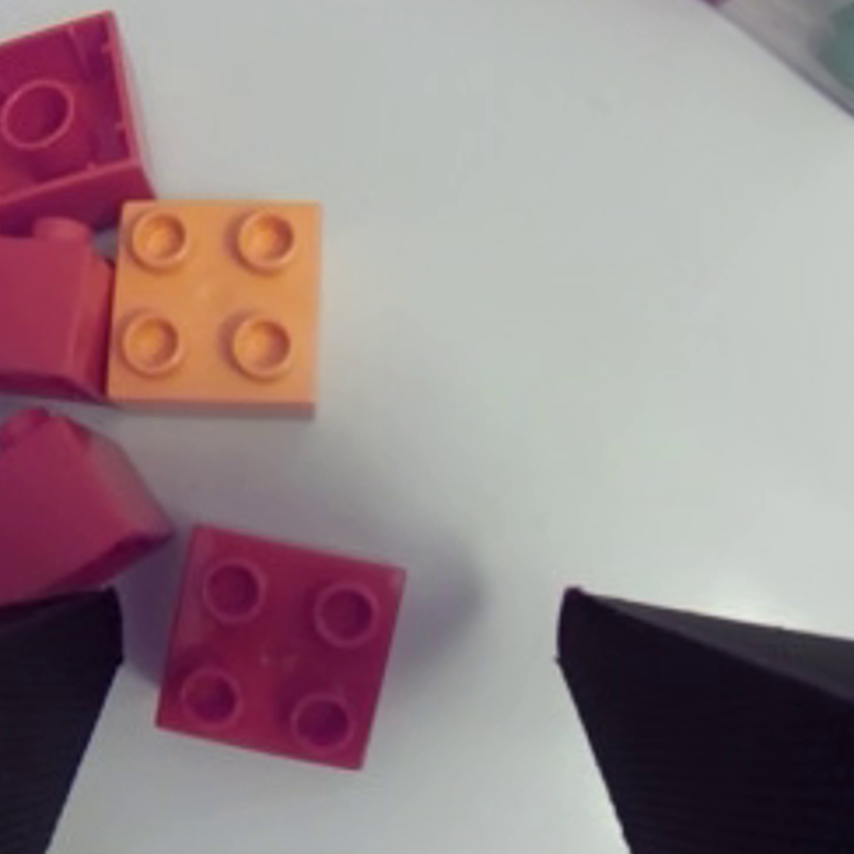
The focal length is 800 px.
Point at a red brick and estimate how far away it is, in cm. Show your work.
Position in the image: (281, 645)
Edge pixels: (168, 624), (383, 671)
Size in pixels = √((383 − 168)² + (671 − 624)²) = 220 px
Real size ≈ 3.2 cm
Distance from the camera = focal length × real size ÷ size in pixels = 800 × 3.2 ÷ 220 = 11.6 cm
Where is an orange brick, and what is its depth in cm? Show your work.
Position in the image: (215, 302)
Edge pixels: (215, 201), (215, 407)
Size in pixels = 407 − 201 = 206 px
Real size ≈ 3.1 cm
Distance from the camera = focal length × real size ÷ size in pixels = 800 × 3.1 ÷ 206 = 12.0 cm
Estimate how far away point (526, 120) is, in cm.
14.4
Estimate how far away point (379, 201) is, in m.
0.140
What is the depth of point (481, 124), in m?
0.143
